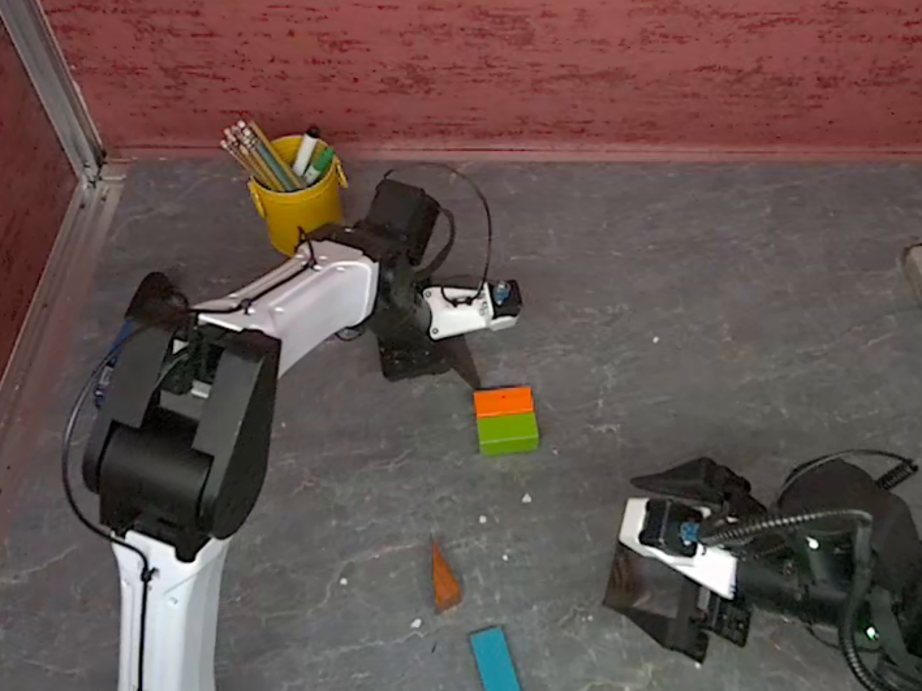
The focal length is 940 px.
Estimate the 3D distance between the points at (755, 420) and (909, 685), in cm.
45.0
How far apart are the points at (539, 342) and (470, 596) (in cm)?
29.1
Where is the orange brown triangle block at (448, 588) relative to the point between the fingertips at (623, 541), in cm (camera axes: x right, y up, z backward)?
-14.3, -7.8, -11.4
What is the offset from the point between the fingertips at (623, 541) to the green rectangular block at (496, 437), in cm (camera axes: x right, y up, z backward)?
-9.9, 4.0, -20.3
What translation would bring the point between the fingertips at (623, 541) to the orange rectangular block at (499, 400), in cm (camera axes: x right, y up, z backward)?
-9.7, 7.2, -23.8
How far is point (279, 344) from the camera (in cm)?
57.4
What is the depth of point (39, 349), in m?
1.083
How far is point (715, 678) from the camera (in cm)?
83.4
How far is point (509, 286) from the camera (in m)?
0.906
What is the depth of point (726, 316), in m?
1.081
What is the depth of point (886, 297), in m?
1.099
